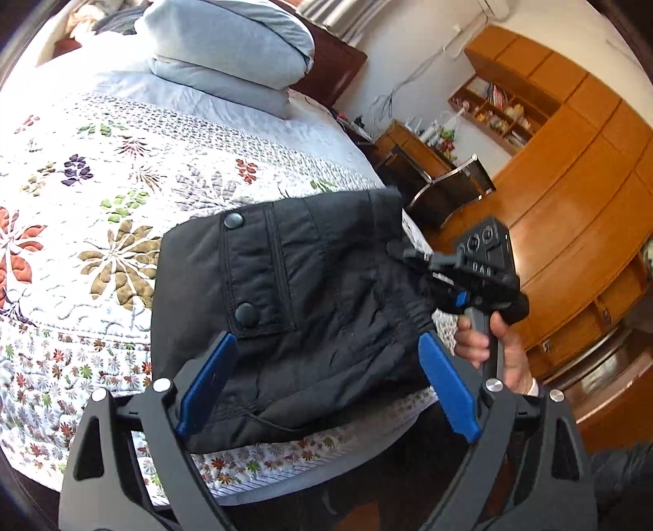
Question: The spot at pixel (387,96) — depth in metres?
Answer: Maybe 1.96m.

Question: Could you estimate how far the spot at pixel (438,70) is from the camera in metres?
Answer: 1.80m.

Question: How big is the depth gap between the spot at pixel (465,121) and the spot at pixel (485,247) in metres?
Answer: The gap is 1.88m.

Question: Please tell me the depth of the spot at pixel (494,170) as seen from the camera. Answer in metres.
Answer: Maybe 2.00m.

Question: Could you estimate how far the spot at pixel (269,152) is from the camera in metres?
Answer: It's roughly 0.64m from the lens.

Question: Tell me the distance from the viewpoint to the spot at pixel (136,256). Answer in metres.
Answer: Roughly 0.24m from the viewpoint.

